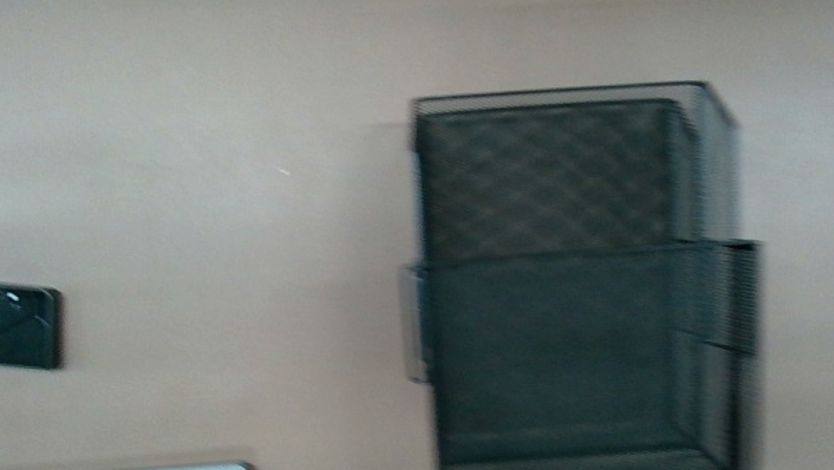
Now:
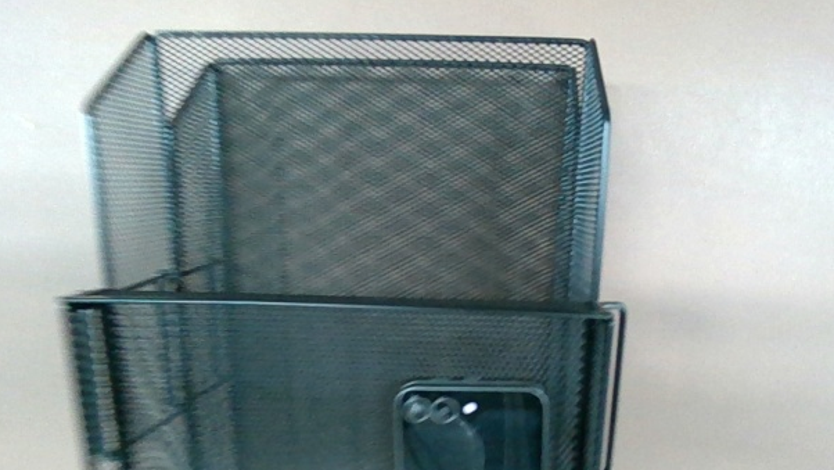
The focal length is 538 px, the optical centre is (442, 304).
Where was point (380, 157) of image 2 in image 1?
[543, 173]
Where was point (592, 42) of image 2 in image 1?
[704, 82]
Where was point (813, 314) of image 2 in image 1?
out of view
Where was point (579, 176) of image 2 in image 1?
[697, 169]
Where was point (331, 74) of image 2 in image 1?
[505, 118]
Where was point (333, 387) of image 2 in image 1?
[518, 344]
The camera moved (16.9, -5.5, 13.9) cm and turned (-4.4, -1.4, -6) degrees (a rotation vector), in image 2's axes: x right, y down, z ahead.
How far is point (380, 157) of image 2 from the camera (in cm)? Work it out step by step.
In image 1: (543, 173)
Lens distortion: small
Corrected for the turn = (543, 173) rotated by (4.4, 1.4, 6) degrees = (575, 140)
Disparity in x = 575 - 380 = 195 px
Pixels from centre = 575 - 442 = 133 px
Depth = (focal length · move right - pixels from centre · move ahead) / disparity = (538 · 16.9 - 133 · 13.9) / 195 = (9092.2 - 1848.7) / 195 = 7243.5 / 195 = 37.1 cm
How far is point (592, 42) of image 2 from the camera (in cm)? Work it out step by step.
In image 1: (704, 82)
Lens distortion: small
Corrected for the turn = (704, 82) rotated by (4.4, 1.4, 6) degrees = (755, 60)
Disparity in x = 755 - 592 = 163 px
Pixels from centre = 755 - 442 = 313 px
Depth = (focal length · move right - pixels from centre · move ahead) / disparity = (538 · 16.9 - 313 · 13.9) / 163 = (9092.2 - 4350.7) / 163 = 4741.5 / 163 = 29.1 cm
